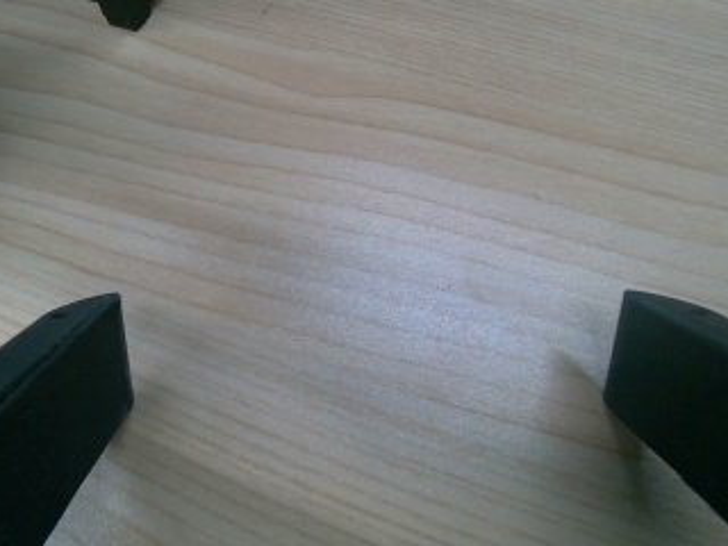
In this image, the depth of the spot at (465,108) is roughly 13.3 cm.
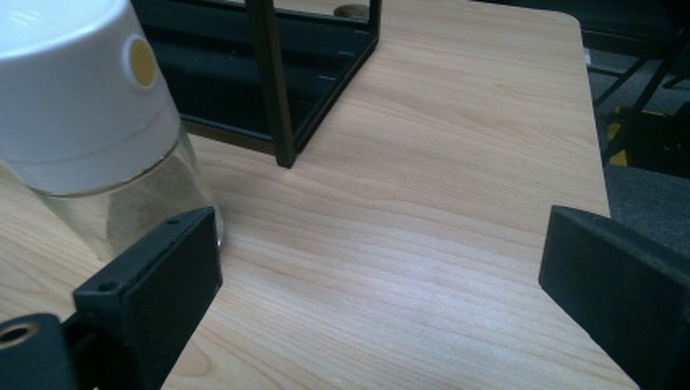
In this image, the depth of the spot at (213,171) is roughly 24.3 cm.
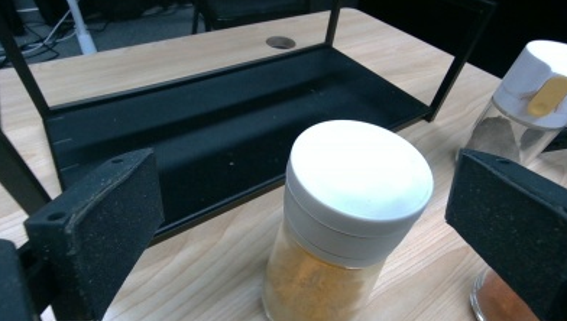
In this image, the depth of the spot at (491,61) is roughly 99.0 cm.
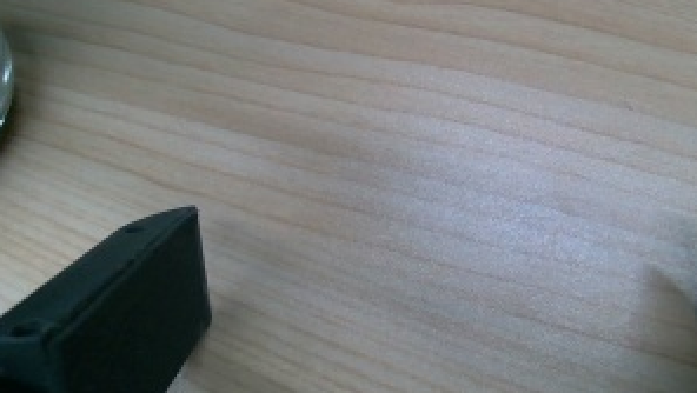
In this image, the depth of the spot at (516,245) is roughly 10.0 cm.
